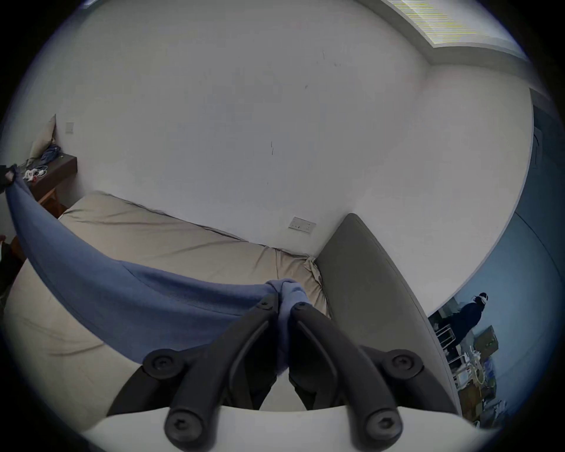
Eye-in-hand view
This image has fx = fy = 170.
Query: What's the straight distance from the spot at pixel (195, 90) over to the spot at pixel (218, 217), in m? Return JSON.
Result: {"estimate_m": 0.781}
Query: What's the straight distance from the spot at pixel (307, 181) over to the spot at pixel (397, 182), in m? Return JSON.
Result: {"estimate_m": 0.535}
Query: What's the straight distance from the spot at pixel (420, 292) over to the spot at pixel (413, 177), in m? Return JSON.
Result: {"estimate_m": 0.572}
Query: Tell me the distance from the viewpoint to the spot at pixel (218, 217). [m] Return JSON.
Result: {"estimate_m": 1.043}
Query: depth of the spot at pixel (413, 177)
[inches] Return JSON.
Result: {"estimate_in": 26.9}
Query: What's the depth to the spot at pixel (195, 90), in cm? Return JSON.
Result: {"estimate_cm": 59.1}
